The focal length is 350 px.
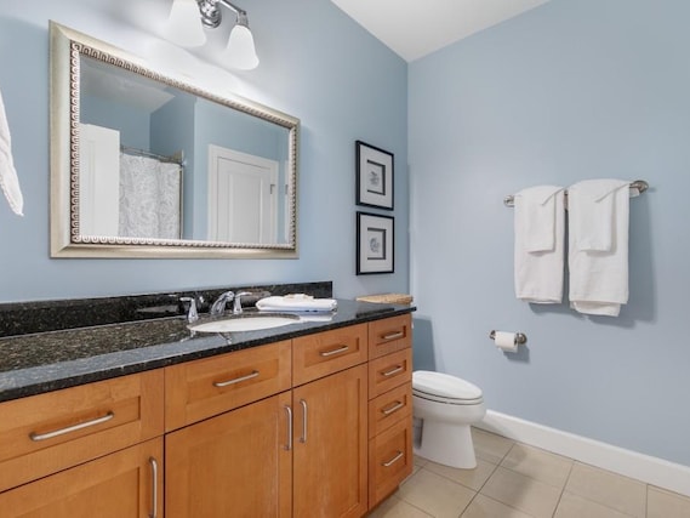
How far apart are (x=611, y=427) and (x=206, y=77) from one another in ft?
8.74

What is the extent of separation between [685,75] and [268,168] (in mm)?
2054

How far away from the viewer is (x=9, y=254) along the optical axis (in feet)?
3.29

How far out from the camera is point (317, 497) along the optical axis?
1206mm

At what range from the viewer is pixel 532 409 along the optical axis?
218cm

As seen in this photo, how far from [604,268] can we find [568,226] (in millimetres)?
302

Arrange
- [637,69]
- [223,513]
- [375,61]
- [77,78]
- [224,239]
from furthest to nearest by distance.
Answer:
[375,61]
[637,69]
[224,239]
[77,78]
[223,513]

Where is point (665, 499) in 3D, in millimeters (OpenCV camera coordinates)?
(1484, 1118, 1711)

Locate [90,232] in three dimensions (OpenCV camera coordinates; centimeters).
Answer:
(-87, -9, 116)

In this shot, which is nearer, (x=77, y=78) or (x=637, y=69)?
(x=77, y=78)

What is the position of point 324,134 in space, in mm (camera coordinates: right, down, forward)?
(-126, -727, 2041)

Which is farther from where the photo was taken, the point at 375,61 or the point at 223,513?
the point at 375,61

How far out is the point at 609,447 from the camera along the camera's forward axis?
1.94m

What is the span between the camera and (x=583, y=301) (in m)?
1.94

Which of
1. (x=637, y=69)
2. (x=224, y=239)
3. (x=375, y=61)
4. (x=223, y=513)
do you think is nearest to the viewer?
(x=223, y=513)

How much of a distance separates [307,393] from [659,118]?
2.13 m

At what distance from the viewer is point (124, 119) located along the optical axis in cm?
125

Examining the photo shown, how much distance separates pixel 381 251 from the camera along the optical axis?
95.3 inches

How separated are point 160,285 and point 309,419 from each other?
762mm

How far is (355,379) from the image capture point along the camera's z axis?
4.50 ft

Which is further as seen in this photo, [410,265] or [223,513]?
[410,265]

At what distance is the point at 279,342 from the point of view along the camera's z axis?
108 centimetres

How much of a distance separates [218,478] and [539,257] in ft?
6.42
